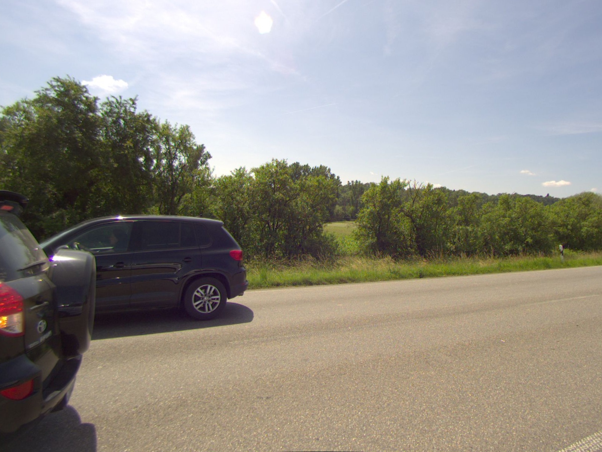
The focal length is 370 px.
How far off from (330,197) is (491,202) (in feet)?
52.9

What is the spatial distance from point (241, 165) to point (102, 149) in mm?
7411

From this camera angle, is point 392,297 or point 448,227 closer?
point 392,297

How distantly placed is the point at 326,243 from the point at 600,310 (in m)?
14.7

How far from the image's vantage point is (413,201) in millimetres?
23271

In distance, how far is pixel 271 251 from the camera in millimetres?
6689

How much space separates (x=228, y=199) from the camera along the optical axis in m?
17.5

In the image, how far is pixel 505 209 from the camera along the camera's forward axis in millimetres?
27287

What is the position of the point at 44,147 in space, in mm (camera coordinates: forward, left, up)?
(14445, 9518, 2821)

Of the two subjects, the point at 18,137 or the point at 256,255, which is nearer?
the point at 256,255

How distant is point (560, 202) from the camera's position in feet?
124

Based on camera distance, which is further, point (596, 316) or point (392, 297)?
point (392, 297)

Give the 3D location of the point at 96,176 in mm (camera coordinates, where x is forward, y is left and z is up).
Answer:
(17513, 9257, 2160)

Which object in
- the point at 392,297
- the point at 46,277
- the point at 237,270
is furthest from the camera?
the point at 392,297

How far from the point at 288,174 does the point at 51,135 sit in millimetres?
10069

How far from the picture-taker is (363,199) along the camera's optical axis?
24347 mm

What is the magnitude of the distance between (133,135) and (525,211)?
94.7 feet

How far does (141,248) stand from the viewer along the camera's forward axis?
6.04 m

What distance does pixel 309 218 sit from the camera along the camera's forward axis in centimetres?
1805

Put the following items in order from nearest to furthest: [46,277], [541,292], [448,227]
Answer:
[46,277] < [541,292] < [448,227]

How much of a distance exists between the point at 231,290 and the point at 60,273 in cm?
382

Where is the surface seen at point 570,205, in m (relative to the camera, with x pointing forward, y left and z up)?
(35.74, -27.18, 1.96)

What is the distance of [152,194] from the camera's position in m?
16.2
